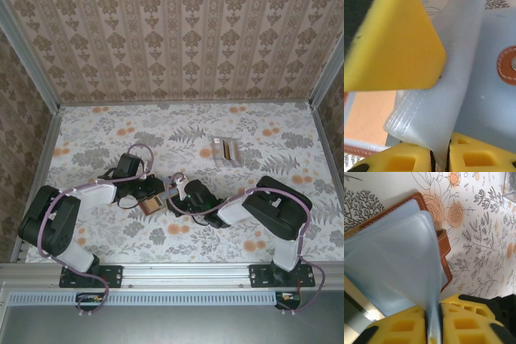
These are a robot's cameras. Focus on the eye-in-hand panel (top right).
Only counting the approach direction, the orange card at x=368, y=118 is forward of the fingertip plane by 3.2cm.
